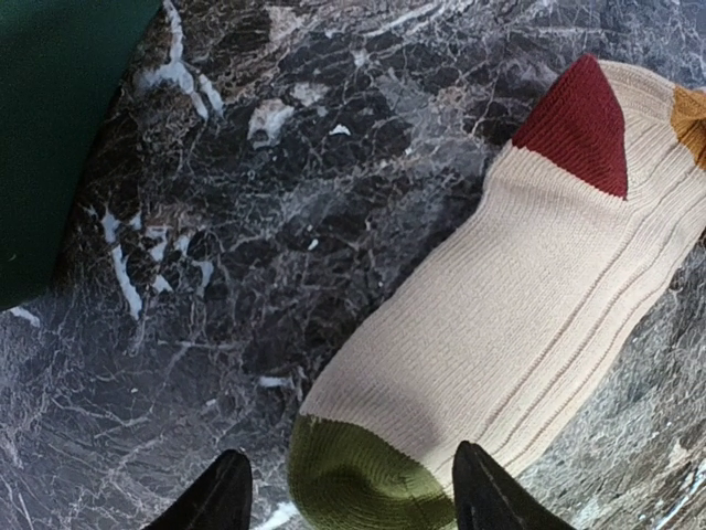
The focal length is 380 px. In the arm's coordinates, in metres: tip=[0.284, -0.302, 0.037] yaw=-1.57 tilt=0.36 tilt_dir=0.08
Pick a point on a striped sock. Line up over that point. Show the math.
Striped sock: at (489, 348)
Going straight down, the gripper lands at: (353, 431)
Error right in the image ≈ 0.042 m
Error up in the image ≈ 0.025 m
Image right, in the arm's axes = (cos(yaw), sin(yaw)) = (cos(-1.57), sin(-1.57)) = (0.001, -1.000)
Image up, in the arm's axes = (-sin(yaw), cos(yaw)) = (1.000, 0.001)
Move = error right * image right + error up * image up = 0.042 * (0.001, -1.000) + 0.025 * (1.000, 0.001) = (0.025, -0.042) m
Target = tip + move = (0.284, -0.302) + (0.025, -0.042) = (0.309, -0.344) m
Length of the move = sqrt(0.025^2 + (-0.042)^2) = 0.049 m
Lined up before the move (within 0.02 m)? 0.049 >= 0.02, so no
